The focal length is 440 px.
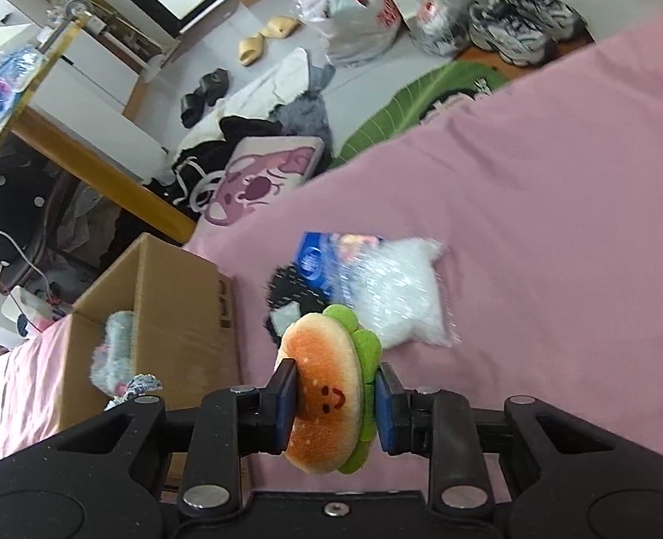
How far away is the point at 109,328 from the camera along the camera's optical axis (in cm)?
34.9

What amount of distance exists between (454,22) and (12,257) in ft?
4.720

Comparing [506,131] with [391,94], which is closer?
[506,131]

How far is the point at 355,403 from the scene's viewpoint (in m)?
0.120

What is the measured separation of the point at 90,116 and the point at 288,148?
90.6cm

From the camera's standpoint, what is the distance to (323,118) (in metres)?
1.174

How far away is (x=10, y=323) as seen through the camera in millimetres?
1277

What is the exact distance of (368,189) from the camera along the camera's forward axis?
13.08 inches

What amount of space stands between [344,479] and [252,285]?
7.05 inches

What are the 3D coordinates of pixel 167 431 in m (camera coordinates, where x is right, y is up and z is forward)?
(-0.035, -0.035, 0.086)

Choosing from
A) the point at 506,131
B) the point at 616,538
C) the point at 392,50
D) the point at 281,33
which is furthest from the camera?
the point at 281,33

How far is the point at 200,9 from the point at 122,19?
54.8 centimetres

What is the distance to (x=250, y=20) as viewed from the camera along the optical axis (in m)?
1.947

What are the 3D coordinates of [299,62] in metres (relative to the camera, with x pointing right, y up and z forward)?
(-0.111, 0.705, 1.381)

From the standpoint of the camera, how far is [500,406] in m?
0.211

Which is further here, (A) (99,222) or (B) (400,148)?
(A) (99,222)

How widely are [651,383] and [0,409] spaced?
96.2 cm

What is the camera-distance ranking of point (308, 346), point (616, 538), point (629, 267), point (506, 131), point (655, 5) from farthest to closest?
1. point (655, 5)
2. point (506, 131)
3. point (629, 267)
4. point (308, 346)
5. point (616, 538)

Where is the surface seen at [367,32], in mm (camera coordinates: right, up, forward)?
(100, 660, 1095)

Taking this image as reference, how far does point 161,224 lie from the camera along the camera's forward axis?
1.064m

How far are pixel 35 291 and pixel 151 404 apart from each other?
1.419m

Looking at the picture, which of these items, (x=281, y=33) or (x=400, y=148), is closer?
(x=400, y=148)

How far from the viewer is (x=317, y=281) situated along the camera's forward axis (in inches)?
11.78
